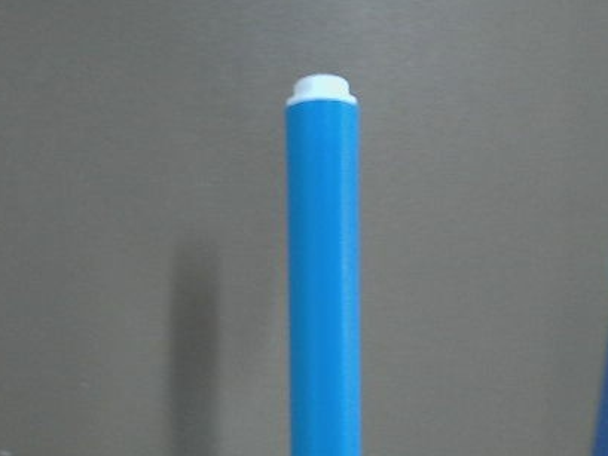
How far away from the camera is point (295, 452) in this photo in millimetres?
141

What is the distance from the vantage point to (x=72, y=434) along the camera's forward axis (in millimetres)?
220

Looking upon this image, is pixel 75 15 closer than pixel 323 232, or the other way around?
pixel 323 232

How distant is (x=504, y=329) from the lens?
243mm

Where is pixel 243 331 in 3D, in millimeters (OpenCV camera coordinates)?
(-21, 35, 230)

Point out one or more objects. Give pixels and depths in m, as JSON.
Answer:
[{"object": "blue barrel", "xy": [326, 331], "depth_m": 0.137}]

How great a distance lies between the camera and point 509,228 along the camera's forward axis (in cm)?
24.6

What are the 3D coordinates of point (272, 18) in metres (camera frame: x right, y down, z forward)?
(-0.011, -0.073, 0.241)

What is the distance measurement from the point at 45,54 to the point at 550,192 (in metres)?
0.182

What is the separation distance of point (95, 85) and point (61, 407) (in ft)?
0.356

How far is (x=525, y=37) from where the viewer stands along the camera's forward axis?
25.1 centimetres

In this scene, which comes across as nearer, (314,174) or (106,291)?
(314,174)

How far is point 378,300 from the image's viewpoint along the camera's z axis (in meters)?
0.238

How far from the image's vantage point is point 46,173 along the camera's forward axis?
8.92 inches

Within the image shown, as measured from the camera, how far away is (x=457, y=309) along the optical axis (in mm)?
241

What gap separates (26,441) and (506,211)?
18.1 cm

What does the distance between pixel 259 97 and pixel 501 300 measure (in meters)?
0.110

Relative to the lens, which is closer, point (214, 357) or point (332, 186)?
point (332, 186)
